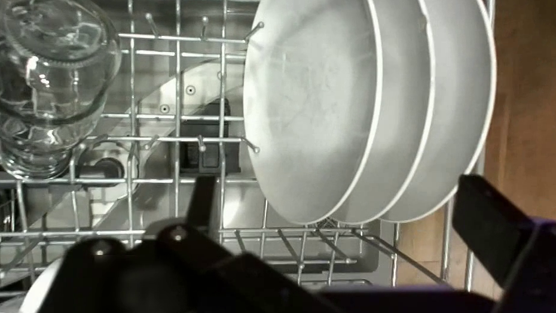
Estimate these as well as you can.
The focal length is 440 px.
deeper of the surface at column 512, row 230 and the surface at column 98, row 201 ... the surface at column 98, row 201
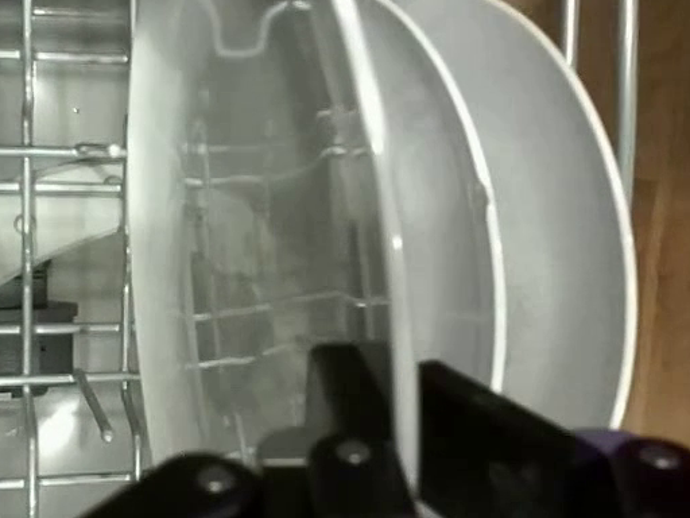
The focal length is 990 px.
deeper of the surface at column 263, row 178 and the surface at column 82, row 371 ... the surface at column 82, row 371
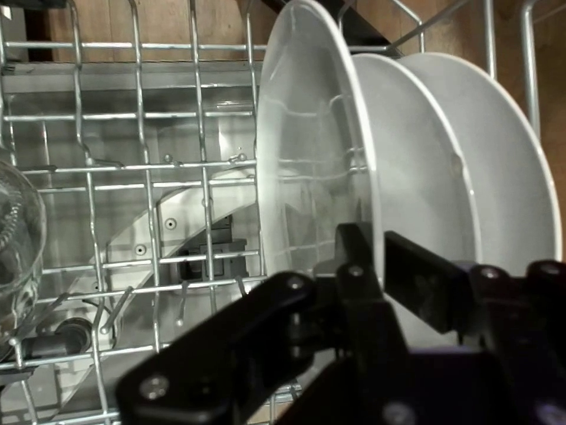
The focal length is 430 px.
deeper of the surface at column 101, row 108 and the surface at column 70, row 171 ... the surface at column 101, row 108
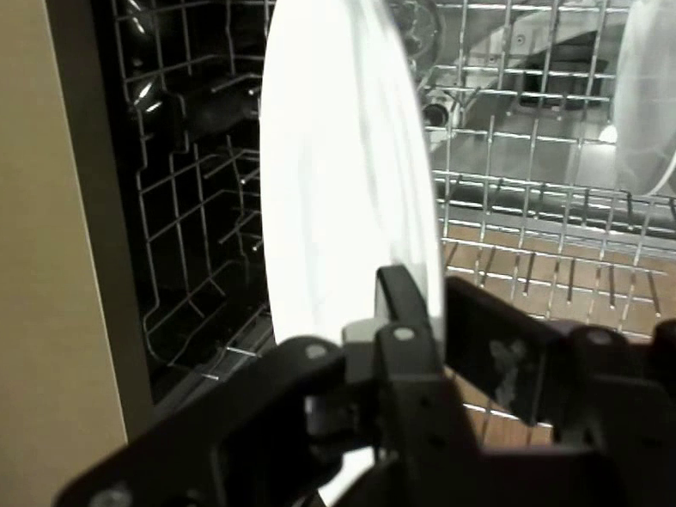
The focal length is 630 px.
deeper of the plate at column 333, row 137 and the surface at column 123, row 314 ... the surface at column 123, row 314
